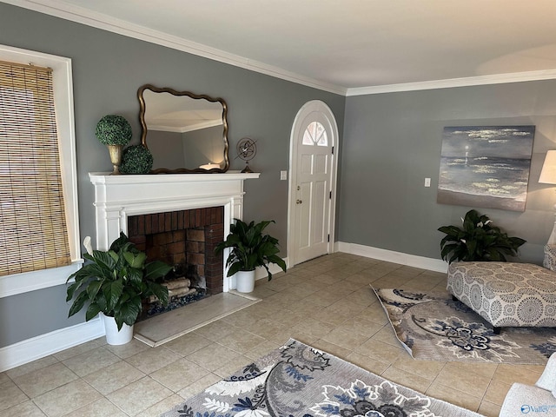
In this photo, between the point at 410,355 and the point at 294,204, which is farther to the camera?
the point at 294,204

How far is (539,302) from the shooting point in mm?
2979

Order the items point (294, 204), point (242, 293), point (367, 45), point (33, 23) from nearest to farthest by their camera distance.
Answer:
point (33, 23), point (367, 45), point (242, 293), point (294, 204)

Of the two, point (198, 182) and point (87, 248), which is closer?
point (87, 248)

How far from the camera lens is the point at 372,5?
240 centimetres

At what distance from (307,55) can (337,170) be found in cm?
218

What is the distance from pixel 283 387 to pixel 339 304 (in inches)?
58.4

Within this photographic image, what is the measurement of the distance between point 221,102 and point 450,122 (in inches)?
111

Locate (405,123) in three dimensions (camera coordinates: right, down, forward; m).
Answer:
(1.68, -1.12, 4.98)

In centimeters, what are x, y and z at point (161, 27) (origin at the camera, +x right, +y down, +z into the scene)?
(-91, -142, 295)

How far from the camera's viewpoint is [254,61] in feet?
12.8

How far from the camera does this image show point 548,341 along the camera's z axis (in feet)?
9.93

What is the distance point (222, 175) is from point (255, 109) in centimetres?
90

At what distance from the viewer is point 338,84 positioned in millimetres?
5062

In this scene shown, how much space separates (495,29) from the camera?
277 cm

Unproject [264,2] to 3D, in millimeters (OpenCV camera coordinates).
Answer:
(-85, -1308, 2396)

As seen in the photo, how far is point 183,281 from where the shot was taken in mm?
3881

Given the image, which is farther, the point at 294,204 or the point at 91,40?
the point at 294,204

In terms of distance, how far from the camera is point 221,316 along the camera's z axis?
3338 millimetres

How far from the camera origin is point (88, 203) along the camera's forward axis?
2777 millimetres

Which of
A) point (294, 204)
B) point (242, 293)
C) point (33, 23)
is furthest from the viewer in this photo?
point (294, 204)

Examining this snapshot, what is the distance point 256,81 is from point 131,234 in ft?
6.86

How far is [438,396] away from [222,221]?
242 cm
